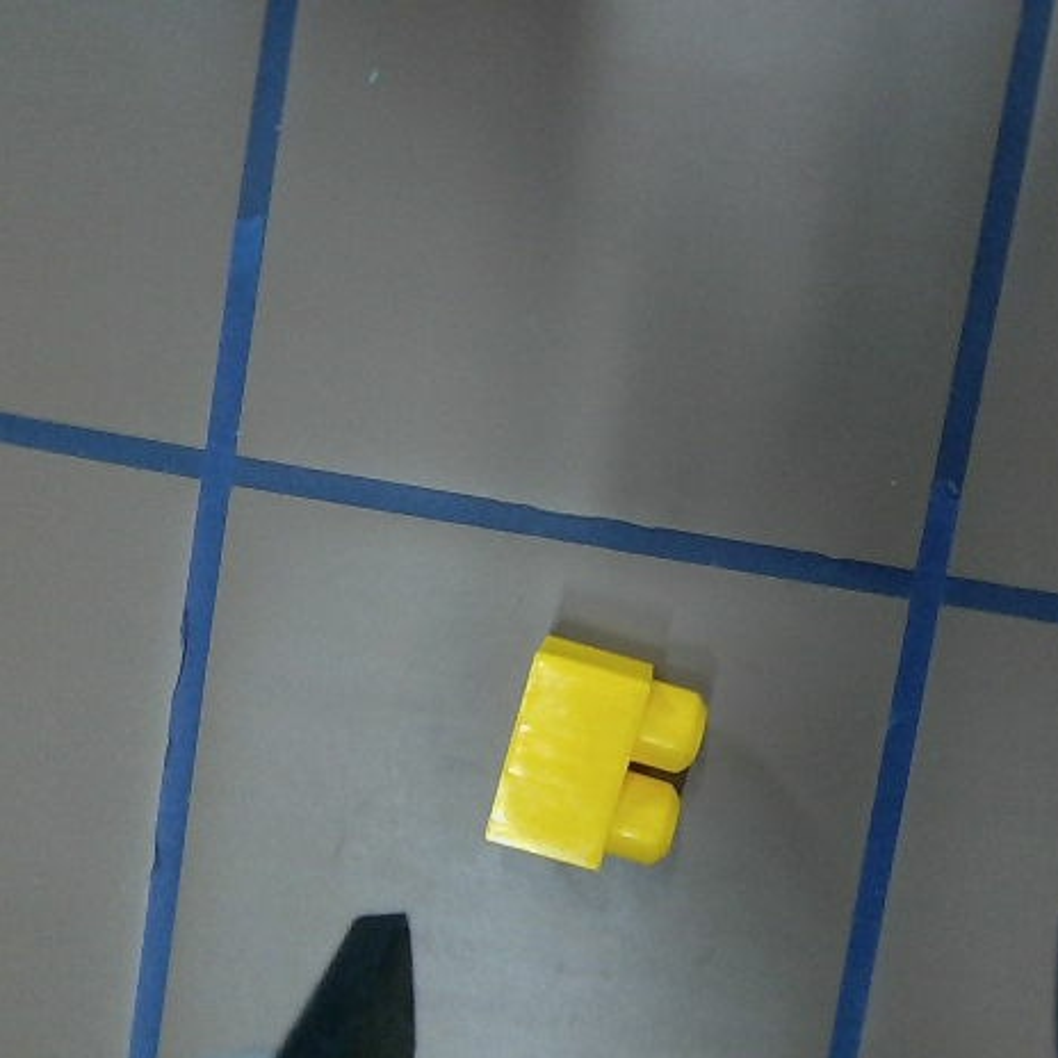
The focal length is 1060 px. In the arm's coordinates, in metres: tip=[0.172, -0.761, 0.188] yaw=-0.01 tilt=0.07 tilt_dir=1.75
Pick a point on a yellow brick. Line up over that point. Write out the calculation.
Yellow brick: pixel (593, 785)
Spot straight below the gripper: (710, 697)
Offset right in the image ≈ -0.037 m
Offset up in the image ≈ -0.020 m
Image right, in the arm's axes = (cos(yaw), sin(yaw)) = (cos(-0.01), sin(-0.01)) = (1.000, -0.010)
Image up, in the arm's axes = (-sin(yaw), cos(yaw)) = (0.010, 1.000)
Move = offset right × image right + offset up × image up = -0.037 × (1.000, -0.010) + (-0.020) × (0.010, 1.000) = (-0.037, -0.020) m
Target = tip + move = (0.172, -0.761) + (-0.037, -0.020) = (0.135, -0.781) m
Length of the move = √((-0.037)² + (-0.020)²) = 0.042 m
Lined up before moving (within 0.02 m)? 0.042 ≥ 0.02, so no
